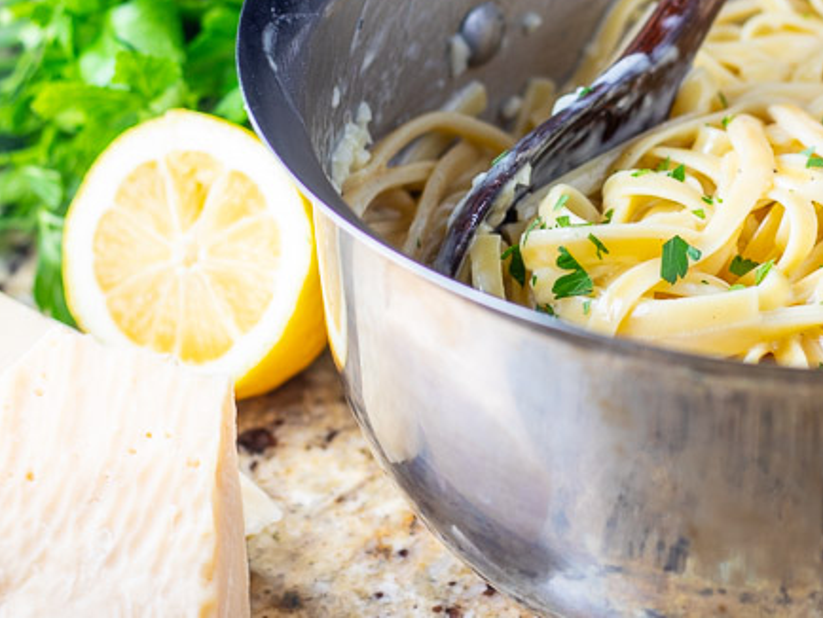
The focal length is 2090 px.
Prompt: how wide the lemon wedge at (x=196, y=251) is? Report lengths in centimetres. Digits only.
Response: 6.0

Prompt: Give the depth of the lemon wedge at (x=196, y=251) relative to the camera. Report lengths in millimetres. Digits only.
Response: 509

